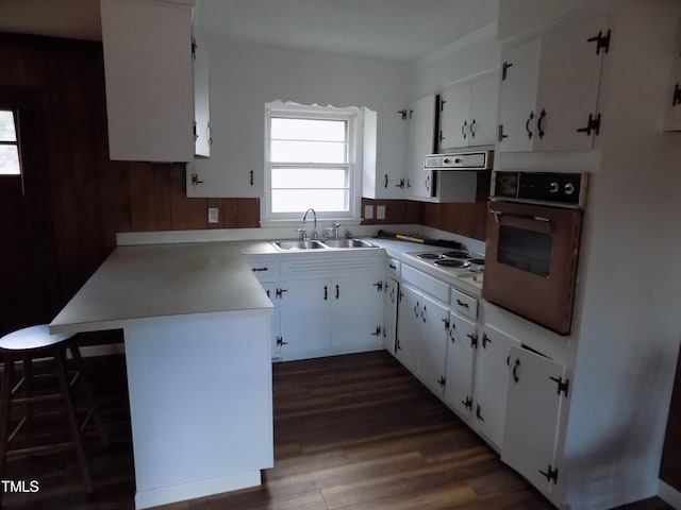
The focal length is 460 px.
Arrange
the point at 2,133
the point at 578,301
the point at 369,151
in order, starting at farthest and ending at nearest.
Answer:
the point at 369,151 → the point at 2,133 → the point at 578,301

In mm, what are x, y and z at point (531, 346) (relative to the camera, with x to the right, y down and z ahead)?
(900, 434, 2148)

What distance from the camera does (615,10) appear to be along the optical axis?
5.60ft

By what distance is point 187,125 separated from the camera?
7.58 ft

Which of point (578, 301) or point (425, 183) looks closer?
point (578, 301)

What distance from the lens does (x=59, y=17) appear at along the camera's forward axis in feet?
8.77

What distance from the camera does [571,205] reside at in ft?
6.21

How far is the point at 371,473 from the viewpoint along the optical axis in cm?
232

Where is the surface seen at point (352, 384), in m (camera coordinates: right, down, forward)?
(0.09, 0.93, 3.27)

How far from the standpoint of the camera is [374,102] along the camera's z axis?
3789mm

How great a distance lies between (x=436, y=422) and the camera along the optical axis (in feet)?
9.20

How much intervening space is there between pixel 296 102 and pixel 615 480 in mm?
3148

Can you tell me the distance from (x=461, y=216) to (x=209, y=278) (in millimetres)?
2096

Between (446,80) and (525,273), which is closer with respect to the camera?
(525,273)

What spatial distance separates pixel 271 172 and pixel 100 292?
1.99 m

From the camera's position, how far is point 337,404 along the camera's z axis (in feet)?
9.82

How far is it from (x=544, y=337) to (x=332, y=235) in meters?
2.26

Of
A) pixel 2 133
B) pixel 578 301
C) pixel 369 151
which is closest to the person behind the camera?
pixel 578 301

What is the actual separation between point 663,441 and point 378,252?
2.16 meters

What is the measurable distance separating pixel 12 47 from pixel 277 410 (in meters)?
2.98

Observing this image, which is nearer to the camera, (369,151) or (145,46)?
(145,46)

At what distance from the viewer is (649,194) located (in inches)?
74.9

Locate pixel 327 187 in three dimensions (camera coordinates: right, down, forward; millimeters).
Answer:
(-119, -607, 4098)
